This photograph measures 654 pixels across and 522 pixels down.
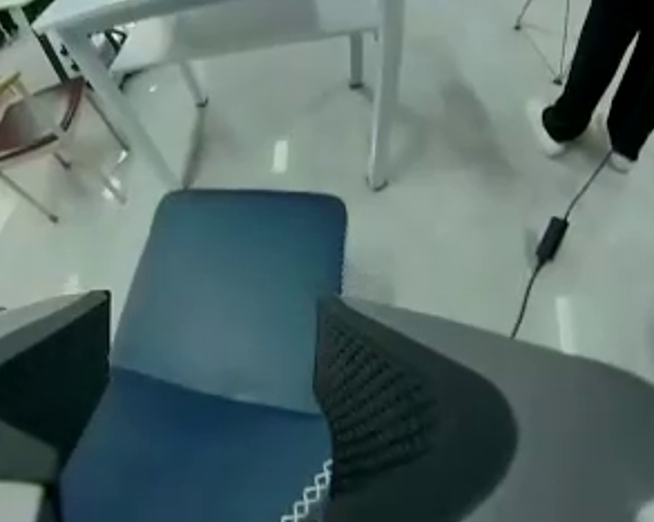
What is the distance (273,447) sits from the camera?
51.8 centimetres

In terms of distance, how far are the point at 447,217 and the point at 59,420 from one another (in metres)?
1.115

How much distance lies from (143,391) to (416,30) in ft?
5.617

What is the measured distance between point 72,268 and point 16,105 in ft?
2.313

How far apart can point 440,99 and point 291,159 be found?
630 mm

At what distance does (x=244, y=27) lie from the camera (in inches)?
25.22

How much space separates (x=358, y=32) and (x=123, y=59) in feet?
1.942

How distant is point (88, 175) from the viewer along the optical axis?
1213mm

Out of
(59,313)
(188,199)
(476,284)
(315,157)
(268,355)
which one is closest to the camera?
(59,313)

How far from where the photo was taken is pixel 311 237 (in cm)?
61.3

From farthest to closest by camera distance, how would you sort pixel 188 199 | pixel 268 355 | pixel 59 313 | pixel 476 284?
1. pixel 476 284
2. pixel 188 199
3. pixel 268 355
4. pixel 59 313

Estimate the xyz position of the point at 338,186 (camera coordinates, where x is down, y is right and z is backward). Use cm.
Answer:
(-24.3, 4.2, -113.8)

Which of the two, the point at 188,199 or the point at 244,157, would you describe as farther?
the point at 244,157

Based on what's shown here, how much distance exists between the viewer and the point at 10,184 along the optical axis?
2.833ft

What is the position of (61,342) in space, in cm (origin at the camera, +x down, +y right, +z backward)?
(2.3, -5.6, -6.3)

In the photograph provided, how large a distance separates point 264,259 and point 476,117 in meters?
1.031

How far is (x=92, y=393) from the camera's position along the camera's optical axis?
0.267 ft

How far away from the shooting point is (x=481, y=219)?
107.5 cm

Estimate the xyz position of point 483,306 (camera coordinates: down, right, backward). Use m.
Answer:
(0.139, 0.430, -0.996)

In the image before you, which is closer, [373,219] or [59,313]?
[59,313]

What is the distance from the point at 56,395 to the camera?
65 mm

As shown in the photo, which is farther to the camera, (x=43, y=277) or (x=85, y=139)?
(x=85, y=139)

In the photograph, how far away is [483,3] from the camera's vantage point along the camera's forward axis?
1438 mm
